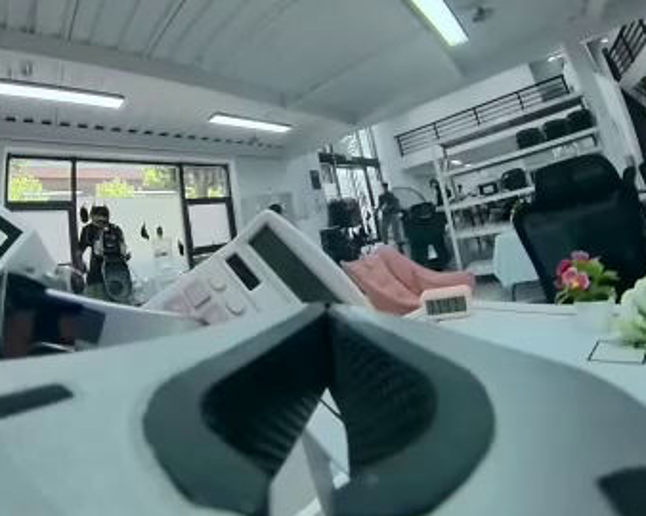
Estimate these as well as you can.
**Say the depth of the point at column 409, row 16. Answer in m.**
1.79 m

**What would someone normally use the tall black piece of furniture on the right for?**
Sitting on

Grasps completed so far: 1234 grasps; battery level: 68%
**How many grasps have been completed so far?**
1234 grasps

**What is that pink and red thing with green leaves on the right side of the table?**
It is a small potted plant with pink and red flowers.

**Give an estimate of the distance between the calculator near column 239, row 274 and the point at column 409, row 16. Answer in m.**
2.68 m

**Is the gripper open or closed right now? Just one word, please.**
Closed

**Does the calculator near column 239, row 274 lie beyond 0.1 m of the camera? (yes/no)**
yes

